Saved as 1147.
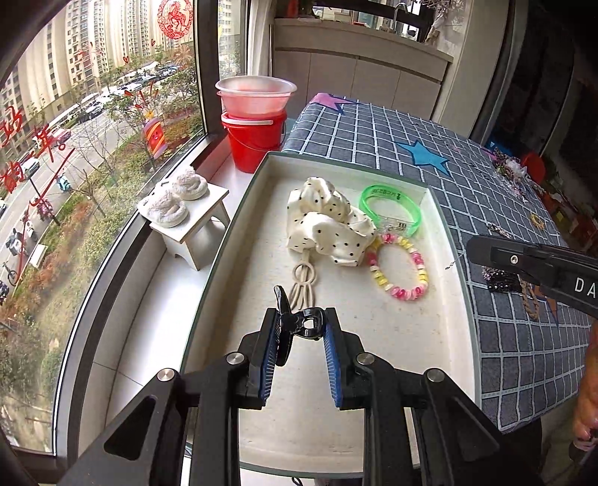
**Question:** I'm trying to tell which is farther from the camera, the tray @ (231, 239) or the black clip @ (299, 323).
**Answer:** The tray.

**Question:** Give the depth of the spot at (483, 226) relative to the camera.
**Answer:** About 280 mm.

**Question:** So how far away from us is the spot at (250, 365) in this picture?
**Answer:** About 79 mm.

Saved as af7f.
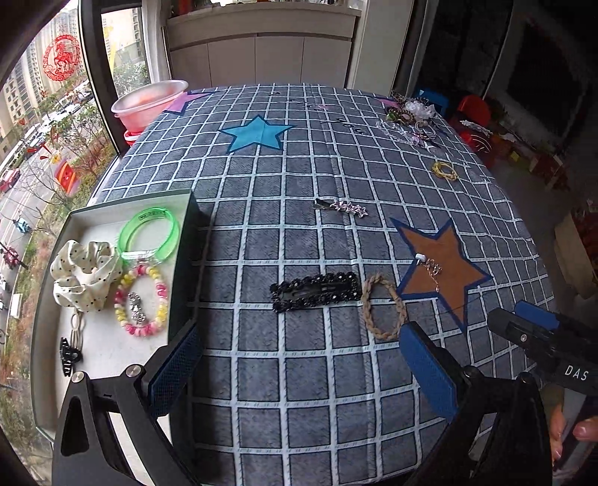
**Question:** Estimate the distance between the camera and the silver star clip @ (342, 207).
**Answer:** About 261 mm.

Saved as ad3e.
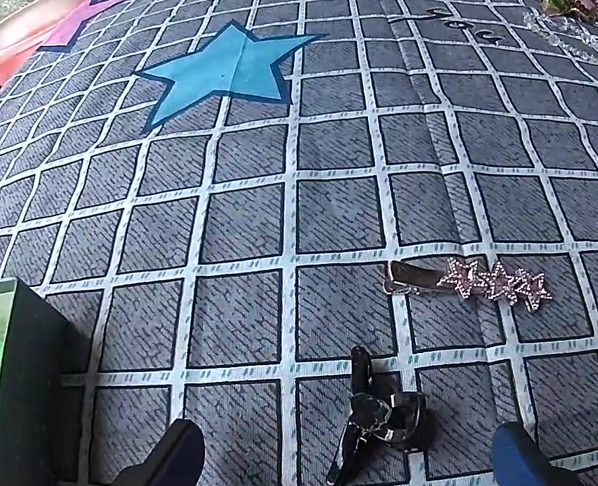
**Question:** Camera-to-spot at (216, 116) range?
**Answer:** About 224 mm.

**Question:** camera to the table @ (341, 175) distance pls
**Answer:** About 184 mm.

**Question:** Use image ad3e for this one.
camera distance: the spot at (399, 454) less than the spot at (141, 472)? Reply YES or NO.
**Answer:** NO.

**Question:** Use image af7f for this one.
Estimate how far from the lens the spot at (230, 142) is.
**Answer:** About 328 mm.

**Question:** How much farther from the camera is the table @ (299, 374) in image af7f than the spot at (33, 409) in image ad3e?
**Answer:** 51 mm.

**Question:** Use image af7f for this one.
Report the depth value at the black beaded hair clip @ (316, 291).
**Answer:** About 207 mm.

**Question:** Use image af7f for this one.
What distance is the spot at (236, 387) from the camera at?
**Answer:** About 162 mm.

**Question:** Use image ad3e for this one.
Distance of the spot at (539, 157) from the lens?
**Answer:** About 181 mm.

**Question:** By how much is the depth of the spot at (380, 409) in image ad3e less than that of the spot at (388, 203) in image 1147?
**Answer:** 160 mm.

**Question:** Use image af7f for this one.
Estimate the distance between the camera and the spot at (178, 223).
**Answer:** About 229 mm.

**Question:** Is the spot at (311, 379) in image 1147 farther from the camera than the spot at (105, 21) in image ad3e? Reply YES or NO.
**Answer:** NO.

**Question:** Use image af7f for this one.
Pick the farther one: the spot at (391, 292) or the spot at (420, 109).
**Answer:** The spot at (420, 109).

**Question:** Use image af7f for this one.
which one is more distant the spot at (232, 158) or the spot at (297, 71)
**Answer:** The spot at (297, 71).

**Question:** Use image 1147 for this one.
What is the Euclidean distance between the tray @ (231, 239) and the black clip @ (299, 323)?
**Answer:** About 101 mm.

